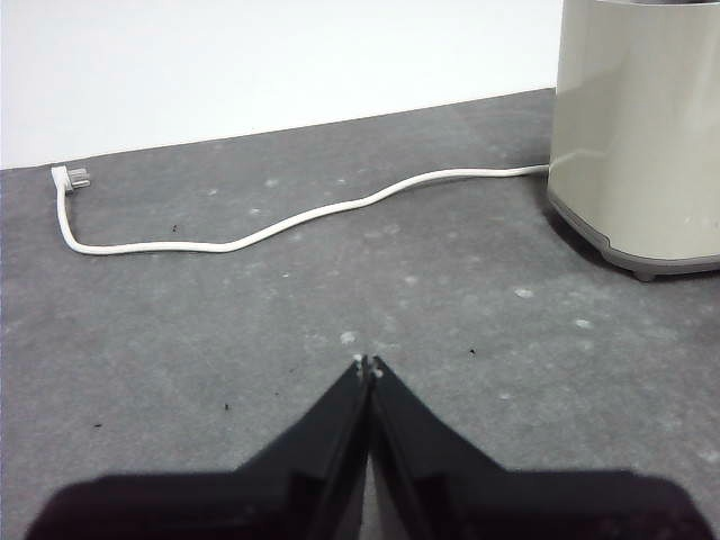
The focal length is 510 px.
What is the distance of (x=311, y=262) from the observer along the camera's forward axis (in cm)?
41.6

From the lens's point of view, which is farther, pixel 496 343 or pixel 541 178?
pixel 541 178

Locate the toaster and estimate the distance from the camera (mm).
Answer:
(640, 136), 297 mm

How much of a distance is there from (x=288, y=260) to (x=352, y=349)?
13.0 centimetres

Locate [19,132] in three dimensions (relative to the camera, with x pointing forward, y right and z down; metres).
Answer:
(0.690, -0.470, -0.187)

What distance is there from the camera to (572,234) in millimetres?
407

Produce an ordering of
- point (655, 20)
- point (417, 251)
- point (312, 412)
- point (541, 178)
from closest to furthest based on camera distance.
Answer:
point (312, 412), point (655, 20), point (417, 251), point (541, 178)

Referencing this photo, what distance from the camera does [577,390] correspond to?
0.894ft

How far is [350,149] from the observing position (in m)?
0.643

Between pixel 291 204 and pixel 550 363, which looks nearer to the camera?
pixel 550 363

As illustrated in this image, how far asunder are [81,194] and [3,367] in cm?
31.8

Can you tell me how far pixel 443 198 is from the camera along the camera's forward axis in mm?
490

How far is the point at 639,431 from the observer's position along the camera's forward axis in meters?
0.247

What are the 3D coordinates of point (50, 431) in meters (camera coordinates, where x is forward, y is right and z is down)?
(0.292, -0.181, 0.092)

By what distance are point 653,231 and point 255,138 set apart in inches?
21.45

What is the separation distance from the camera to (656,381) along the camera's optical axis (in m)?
0.272

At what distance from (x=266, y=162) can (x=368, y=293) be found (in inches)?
12.86

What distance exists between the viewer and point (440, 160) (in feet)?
1.891
